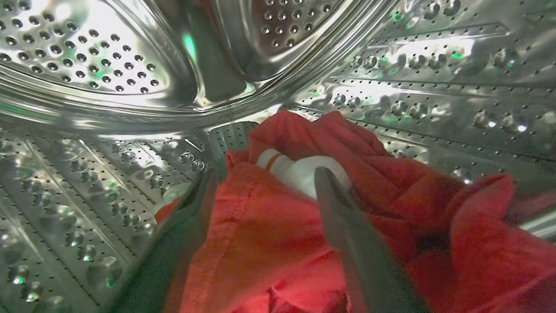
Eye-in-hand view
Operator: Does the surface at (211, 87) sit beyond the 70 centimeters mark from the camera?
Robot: no
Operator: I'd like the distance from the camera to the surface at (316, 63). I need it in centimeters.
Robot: approx. 32.5 centimeters
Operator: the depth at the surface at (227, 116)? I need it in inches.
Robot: approx. 13.6 inches
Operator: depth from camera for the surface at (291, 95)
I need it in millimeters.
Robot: approx. 341 millimeters
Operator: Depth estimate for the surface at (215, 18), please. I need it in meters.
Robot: approx. 0.268 meters
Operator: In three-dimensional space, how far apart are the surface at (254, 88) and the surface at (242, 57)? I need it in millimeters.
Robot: approx. 48 millimeters
